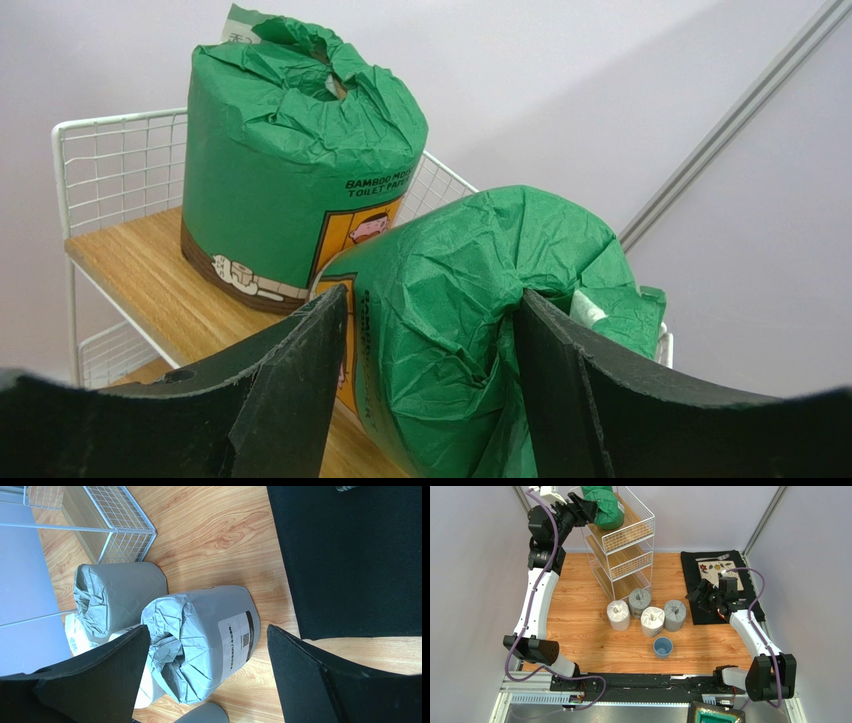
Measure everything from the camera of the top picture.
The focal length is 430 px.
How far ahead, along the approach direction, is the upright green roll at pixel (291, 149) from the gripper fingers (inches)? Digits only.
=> 2.4
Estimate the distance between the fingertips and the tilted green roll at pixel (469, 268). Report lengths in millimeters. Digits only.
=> 22
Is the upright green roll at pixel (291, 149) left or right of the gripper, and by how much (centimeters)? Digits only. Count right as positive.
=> -5.8
